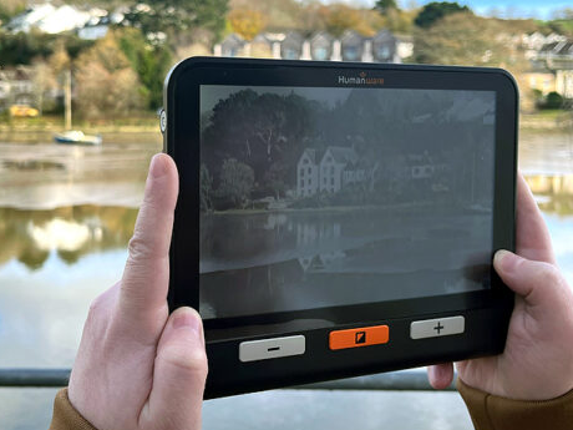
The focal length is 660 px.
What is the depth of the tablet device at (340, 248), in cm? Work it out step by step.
Edge pixels: (171, 234), (515, 234)
Real size: about 19.7 cm
Size in pixels = 515 - 171 = 344 px
Distance from the camera = focal length * real size / size in pixels = 660 * 19.7 / 344 = 37.8 cm
